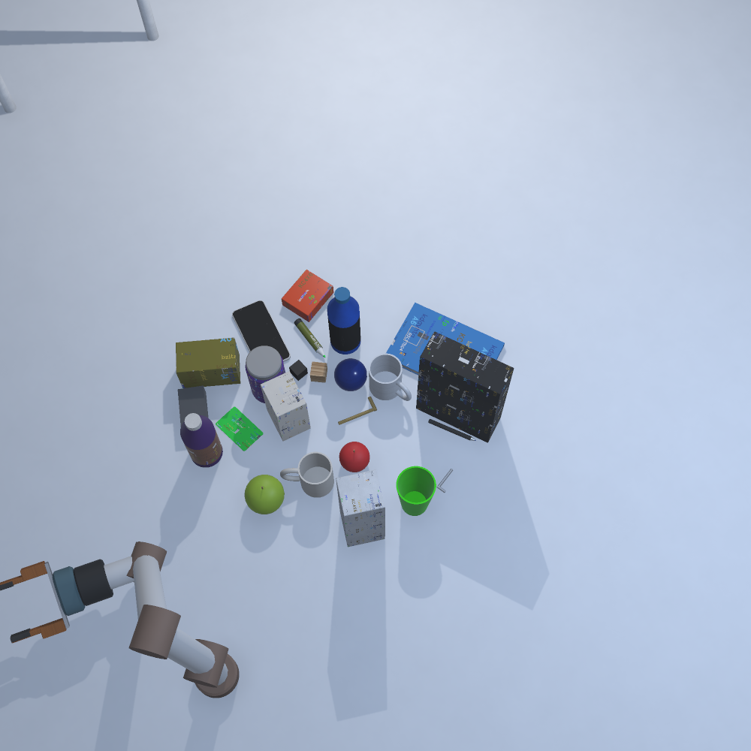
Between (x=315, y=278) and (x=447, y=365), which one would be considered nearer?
(x=447, y=365)

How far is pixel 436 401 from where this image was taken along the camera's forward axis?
2.004 m

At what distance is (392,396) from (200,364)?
0.386m

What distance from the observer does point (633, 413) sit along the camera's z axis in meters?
2.081

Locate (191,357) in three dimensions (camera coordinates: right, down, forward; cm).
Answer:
(-36.5, -3.5, 205.2)

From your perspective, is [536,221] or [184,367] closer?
[184,367]

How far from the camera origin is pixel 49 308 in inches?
86.22

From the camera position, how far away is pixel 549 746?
1.818 m

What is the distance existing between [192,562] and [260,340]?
0.478 m

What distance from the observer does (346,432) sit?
2.068 m

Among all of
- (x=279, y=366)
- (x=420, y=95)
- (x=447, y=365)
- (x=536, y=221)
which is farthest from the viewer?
(x=420, y=95)

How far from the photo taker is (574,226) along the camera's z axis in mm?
2267

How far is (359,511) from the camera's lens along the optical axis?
179.0 cm

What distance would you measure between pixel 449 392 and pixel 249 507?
1.430 feet

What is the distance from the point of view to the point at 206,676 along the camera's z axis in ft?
5.621

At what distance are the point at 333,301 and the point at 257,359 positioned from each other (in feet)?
0.603

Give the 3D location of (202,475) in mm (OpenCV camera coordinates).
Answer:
(-339, 197, 2032)
